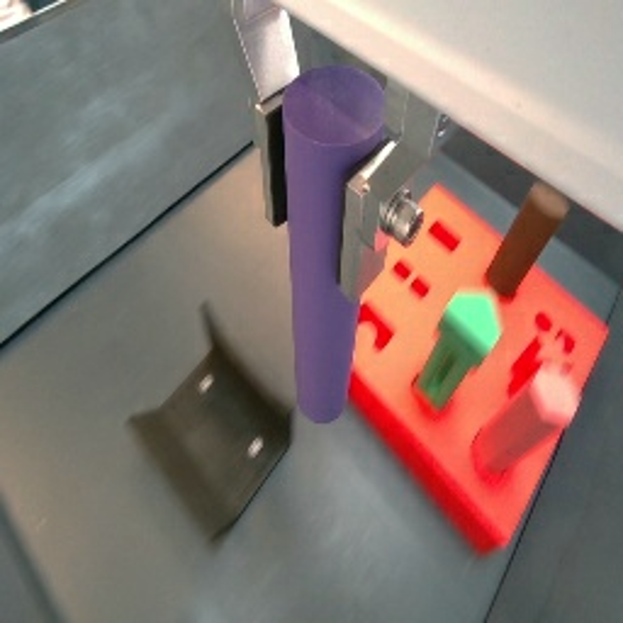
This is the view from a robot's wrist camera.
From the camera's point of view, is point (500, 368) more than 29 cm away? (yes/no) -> Yes
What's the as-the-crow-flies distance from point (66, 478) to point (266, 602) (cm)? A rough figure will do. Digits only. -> 21
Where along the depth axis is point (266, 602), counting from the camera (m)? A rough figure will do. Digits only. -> 0.33
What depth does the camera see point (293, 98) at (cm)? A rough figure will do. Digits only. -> 12
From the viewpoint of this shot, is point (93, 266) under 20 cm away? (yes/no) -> No
